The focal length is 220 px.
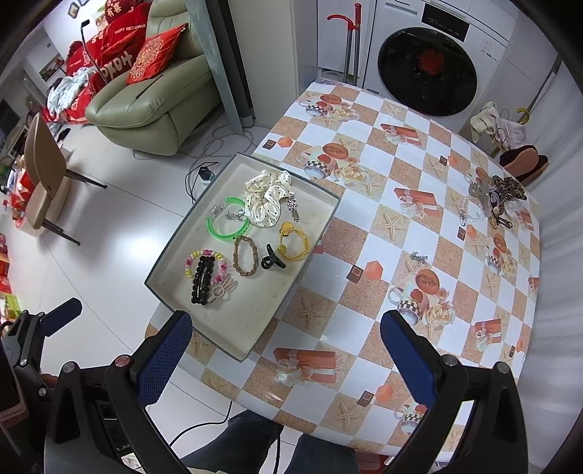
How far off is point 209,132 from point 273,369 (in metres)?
1.320

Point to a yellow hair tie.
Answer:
[293, 243]

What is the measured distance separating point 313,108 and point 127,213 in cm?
118.3

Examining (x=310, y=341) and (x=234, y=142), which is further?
(x=234, y=142)

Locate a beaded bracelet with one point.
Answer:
(222, 266)

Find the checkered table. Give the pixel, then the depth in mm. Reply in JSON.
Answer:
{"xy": [364, 226], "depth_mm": 363}

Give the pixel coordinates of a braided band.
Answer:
(245,255)

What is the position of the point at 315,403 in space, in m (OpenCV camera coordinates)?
(0.046, 0.237, 0.286)

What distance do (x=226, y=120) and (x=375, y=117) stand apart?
1079 mm

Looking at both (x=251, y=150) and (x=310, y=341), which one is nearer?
(x=310, y=341)

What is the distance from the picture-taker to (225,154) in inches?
44.10

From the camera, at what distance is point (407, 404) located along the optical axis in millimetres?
269

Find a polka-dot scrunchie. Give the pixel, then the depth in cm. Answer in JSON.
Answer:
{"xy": [268, 199], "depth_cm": 34.7}

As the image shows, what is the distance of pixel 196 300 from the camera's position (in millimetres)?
327

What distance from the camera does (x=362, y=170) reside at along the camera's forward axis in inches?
15.55

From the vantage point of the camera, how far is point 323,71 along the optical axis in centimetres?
94.2

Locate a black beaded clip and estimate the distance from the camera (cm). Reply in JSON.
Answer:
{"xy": [201, 279], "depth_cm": 33.9}

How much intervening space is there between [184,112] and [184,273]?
33.93 inches

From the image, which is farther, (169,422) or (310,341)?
(169,422)

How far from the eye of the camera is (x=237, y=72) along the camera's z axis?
2.566 feet

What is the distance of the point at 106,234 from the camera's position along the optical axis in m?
1.050

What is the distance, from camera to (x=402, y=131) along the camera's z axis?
1.368ft

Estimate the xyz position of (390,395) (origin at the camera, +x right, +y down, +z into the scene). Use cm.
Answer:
(17.0, 23.6, 27.8)
